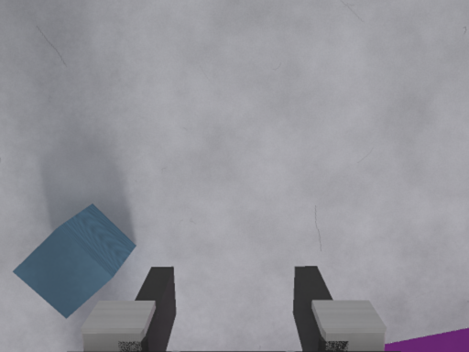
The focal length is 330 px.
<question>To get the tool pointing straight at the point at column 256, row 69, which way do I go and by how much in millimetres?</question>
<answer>Right 16 millimeters, up 105 millimeters</answer>
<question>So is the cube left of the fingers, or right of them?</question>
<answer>Left</answer>
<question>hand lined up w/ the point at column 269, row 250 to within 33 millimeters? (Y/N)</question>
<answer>N</answer>
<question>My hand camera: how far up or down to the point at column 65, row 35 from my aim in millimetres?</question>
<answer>Up 130 millimeters</answer>
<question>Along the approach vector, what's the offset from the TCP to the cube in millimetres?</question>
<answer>80 millimeters</answer>
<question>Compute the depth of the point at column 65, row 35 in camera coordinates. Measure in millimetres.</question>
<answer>248 millimeters</answer>
